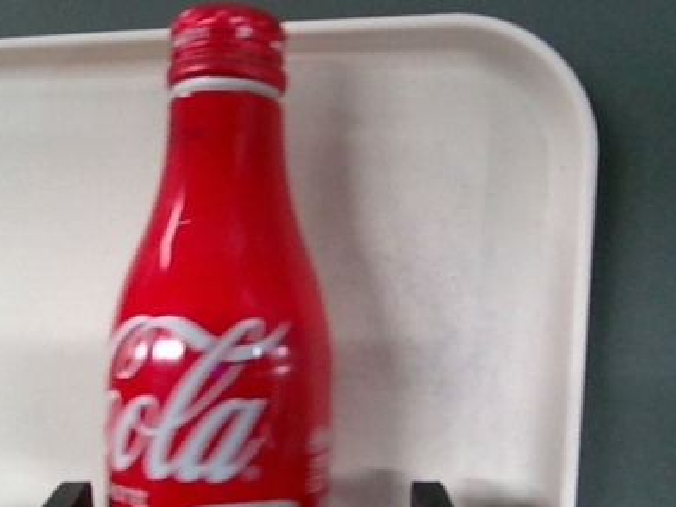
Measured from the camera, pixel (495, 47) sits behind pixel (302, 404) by 3.8 cm.
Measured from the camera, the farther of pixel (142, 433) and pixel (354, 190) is pixel (354, 190).
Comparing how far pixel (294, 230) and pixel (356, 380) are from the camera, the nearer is pixel (294, 230).
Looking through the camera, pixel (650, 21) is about 17.4 cm away.
